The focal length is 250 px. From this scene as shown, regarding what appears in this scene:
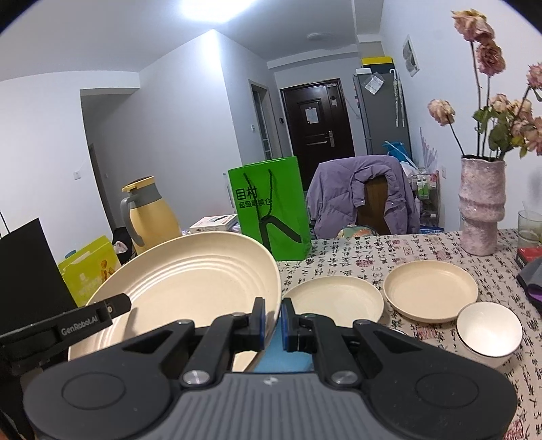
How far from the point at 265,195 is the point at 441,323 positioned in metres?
0.509

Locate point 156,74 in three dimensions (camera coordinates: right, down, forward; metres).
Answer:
(-1.610, -2.372, 2.652)

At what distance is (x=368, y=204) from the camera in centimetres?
121.4

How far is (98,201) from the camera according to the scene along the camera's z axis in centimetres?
242.1

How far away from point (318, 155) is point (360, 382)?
5.073 metres

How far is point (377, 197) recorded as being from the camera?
1186 mm

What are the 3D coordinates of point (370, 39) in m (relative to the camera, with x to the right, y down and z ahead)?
(1.430, -2.986, 2.530)

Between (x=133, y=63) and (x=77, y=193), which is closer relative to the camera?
(x=77, y=193)

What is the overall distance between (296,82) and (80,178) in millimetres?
4105

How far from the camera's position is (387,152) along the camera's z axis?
2.585 meters

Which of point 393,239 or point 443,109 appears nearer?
point 443,109

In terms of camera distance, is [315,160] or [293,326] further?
[315,160]

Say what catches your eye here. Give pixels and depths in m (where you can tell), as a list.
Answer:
- white bowl (488, 330)
- flat small plate (335, 298): 0.504 m
- large cream plate (190, 284): 0.209 m
- table (356, 260): 0.627 m
- deeper small plate (430, 290): 0.436 m

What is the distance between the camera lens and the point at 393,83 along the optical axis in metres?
2.298

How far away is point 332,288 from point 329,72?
4.856 metres

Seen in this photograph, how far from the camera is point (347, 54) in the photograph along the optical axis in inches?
136.86

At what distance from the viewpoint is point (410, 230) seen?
3.904 feet

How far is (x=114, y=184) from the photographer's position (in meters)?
3.661
